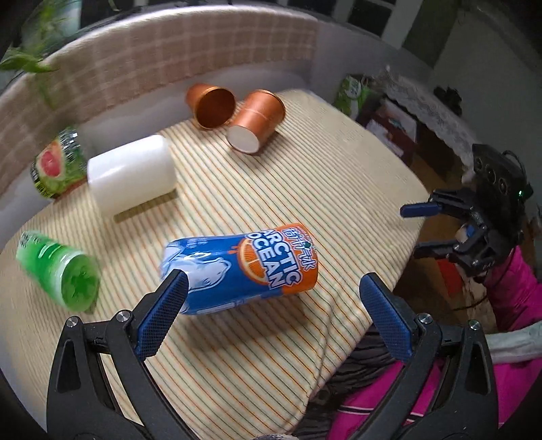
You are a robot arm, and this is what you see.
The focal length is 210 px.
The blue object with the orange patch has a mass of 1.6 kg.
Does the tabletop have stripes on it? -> Yes, the tabletop has stripes running across it.
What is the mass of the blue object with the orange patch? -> The blue object with the orange patch has a mass of 1.6 kg.
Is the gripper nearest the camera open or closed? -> It is open.
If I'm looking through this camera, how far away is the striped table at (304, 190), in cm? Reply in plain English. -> Looks like 28.2cm.
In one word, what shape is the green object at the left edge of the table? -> Cylindrical
